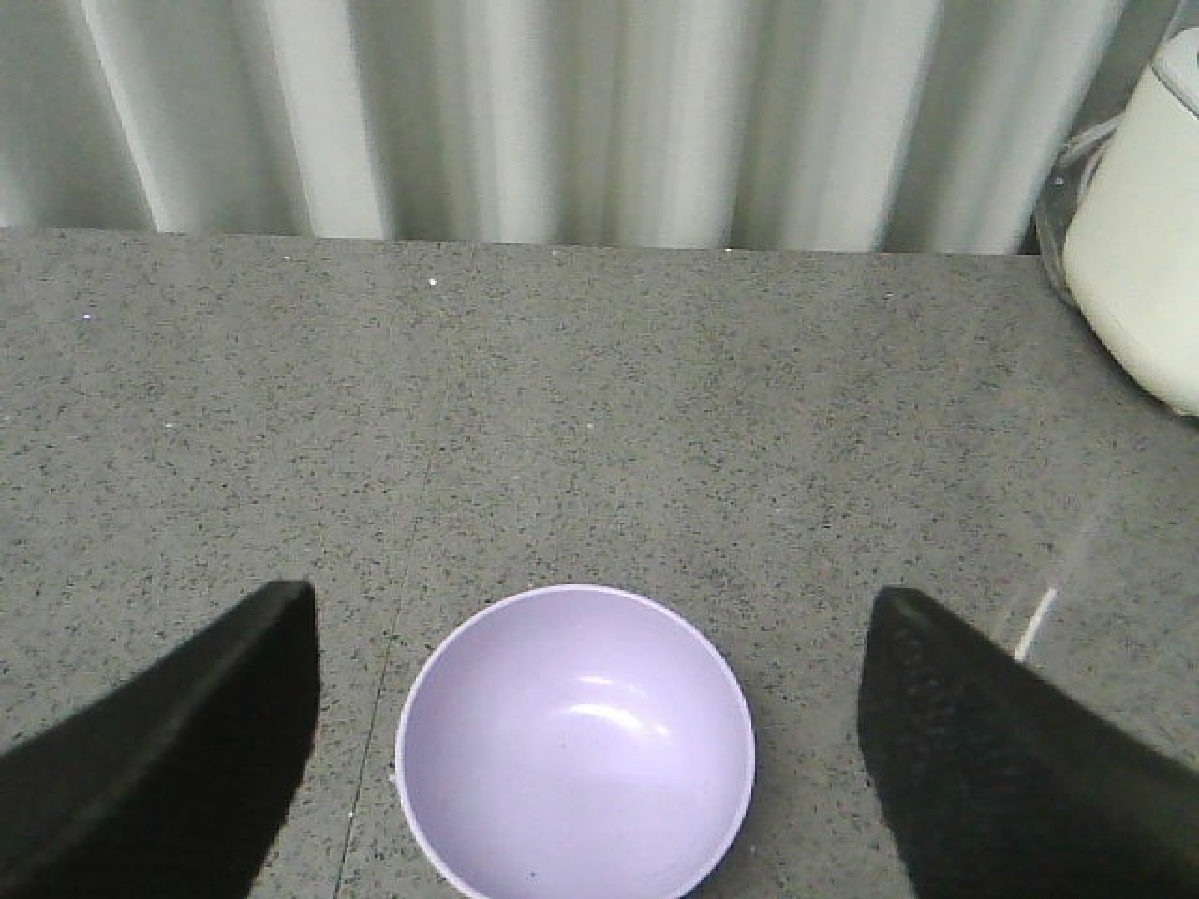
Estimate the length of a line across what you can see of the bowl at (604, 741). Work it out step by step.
Actual size ≈ 13.3 cm
Endpoints: (396, 741), (752, 741)
Size in pixels = 752 - 396 = 356 px
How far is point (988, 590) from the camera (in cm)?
47.7
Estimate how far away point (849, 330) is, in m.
0.63
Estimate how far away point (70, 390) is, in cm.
57.3
